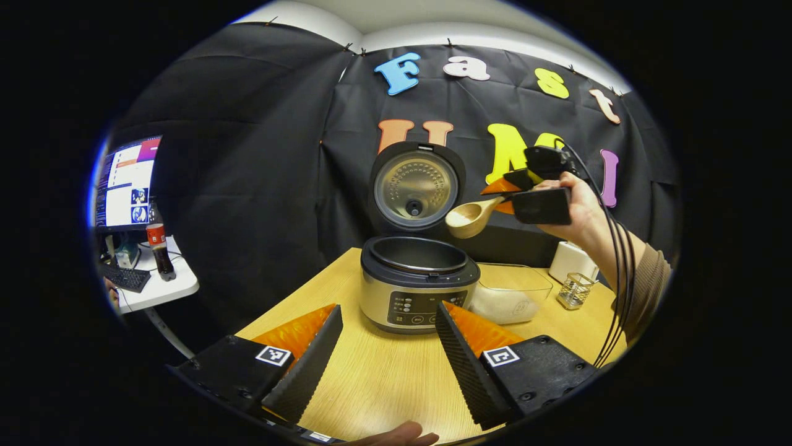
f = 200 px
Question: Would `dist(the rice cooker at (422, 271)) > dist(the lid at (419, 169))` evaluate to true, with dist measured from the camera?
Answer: no

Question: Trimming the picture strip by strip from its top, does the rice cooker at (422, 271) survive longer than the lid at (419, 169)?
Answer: yes

